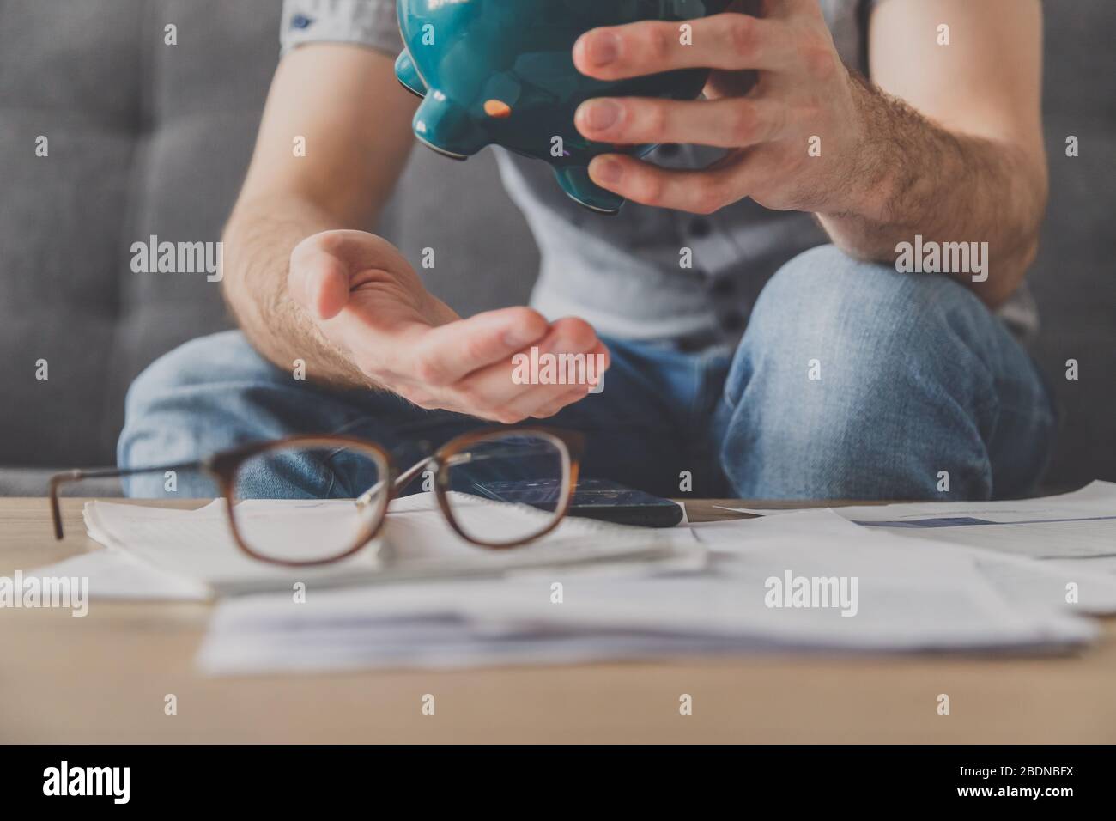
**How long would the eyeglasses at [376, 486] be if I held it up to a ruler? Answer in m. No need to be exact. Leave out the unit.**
0.20

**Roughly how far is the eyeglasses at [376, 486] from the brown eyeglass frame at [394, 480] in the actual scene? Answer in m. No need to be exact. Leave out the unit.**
0.04

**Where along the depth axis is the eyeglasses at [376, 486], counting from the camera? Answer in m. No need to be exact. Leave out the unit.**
0.49

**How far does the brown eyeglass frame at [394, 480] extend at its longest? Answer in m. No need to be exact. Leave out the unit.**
0.18

